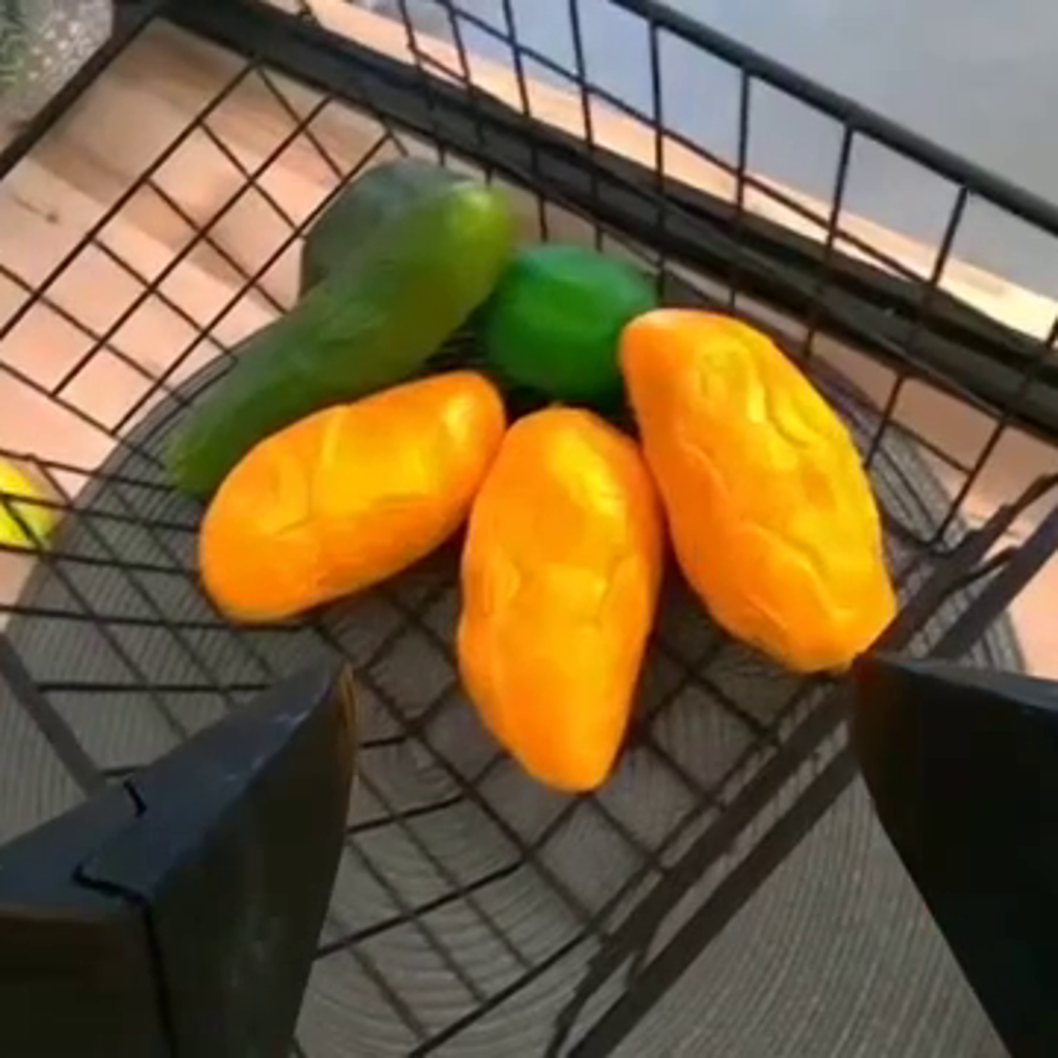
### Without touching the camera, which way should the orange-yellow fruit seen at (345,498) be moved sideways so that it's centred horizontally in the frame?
right

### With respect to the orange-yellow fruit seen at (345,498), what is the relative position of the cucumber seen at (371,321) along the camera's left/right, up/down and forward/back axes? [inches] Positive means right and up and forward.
(0, 2, 1)

